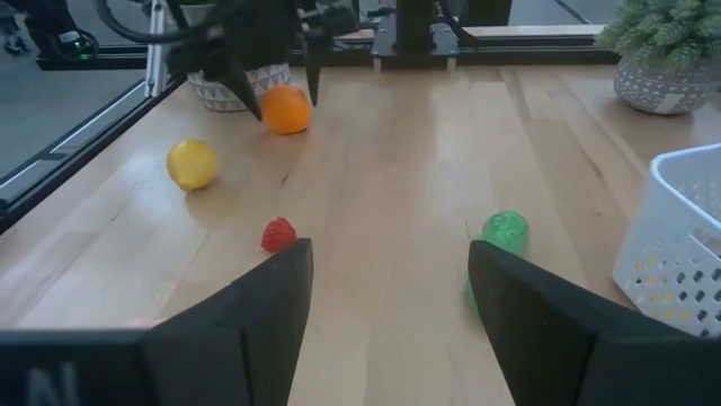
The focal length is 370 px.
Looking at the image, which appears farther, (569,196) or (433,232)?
(569,196)

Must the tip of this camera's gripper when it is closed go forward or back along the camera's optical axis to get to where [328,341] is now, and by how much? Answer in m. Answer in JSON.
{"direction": "forward", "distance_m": 0.116}

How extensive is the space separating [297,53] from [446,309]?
0.47 m

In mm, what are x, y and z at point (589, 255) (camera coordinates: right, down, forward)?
(167, 40, 262)

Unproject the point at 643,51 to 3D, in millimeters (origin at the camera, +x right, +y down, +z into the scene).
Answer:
(282, -147, 359)

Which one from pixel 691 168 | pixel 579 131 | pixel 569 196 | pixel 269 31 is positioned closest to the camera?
pixel 691 168

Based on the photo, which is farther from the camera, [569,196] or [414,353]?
[569,196]

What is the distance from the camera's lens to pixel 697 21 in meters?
0.33

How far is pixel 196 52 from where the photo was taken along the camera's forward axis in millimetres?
325

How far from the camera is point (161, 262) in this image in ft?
0.92

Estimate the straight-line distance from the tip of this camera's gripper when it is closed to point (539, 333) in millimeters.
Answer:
45

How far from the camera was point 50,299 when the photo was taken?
260 mm

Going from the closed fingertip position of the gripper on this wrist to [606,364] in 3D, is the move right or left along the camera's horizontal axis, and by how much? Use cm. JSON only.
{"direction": "right", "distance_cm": 2.8}

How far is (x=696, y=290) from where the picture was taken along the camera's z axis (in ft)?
0.59

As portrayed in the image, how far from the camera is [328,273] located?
264 millimetres

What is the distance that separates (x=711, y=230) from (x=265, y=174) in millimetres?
322

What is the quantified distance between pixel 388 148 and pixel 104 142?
13.35 inches

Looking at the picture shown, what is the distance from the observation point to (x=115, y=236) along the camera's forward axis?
1.003ft

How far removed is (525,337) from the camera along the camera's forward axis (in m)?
0.08

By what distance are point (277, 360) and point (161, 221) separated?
0.952ft

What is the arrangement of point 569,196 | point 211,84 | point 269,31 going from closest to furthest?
point 269,31 → point 569,196 → point 211,84

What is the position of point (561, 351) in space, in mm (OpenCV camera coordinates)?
(37, 28, 67)

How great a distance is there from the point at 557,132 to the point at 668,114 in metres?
0.13

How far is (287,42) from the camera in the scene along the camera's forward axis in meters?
0.29

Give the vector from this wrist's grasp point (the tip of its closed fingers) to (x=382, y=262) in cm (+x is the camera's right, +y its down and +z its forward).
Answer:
(0.7, 2.7, 16.1)

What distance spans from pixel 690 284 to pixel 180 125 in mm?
489

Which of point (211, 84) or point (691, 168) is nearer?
point (691, 168)
